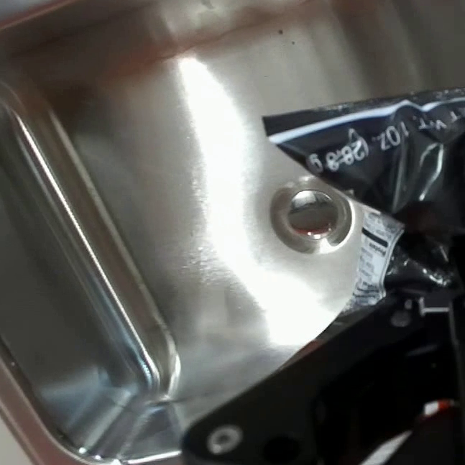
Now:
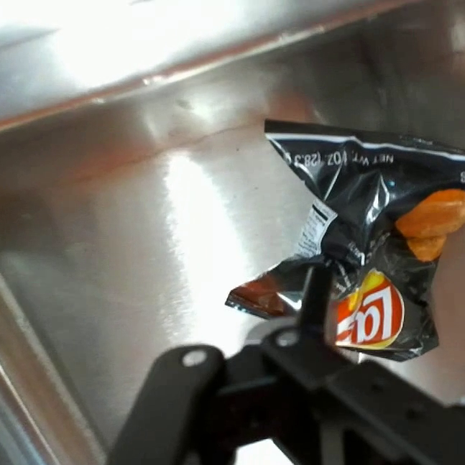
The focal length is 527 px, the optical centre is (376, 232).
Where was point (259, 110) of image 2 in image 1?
[264, 8]
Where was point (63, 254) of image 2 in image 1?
[115, 136]
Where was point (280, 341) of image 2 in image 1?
on the gripper
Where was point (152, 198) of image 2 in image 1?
[185, 87]
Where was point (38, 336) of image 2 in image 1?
[103, 204]
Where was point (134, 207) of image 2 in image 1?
[172, 96]
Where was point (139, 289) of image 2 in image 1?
[178, 166]
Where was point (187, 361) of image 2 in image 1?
on the gripper
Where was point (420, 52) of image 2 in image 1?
out of view
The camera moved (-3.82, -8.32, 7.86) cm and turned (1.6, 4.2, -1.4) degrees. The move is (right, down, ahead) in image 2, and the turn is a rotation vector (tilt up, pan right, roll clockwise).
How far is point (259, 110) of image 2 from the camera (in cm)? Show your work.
Match in image 1: (264, 8)
Lens distortion: small
Corrected for the turn = (264, 8) rotated by (-1.6, -4.2, 1.4) degrees = (230, 18)
Disparity in y = 18 - 110 = -92 px
Pixels from centre = 18 - 232 = -214 px
Depth = (focal length · move down - pixels from centre · move ahead) / disparity = (527 · (-8.32) - (-214) · 7.86) / (-92) = (-4384.64 - (-1682.04)) / (-92) = -2702.6 / (-92) = 29.4 cm
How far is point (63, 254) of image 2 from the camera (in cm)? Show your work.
Match in image 1: (115, 136)
Lens distortion: small
Corrected for the turn = (115, 136) rotated by (-1.6, -4.2, 1.4) degrees = (69, 141)
Disparity in y = 141 - 254 = -113 px
Pixels from centre = 141 - 232 = -91 px
Depth = (focal length · move down - pixels from centre · move ahead) / disparity = (527 · (-8.32) - (-91) · 7.86) / (-113) = (-4384.64 - (-715.26)) / (-113) = -3669.38 / (-113) = 32.5 cm
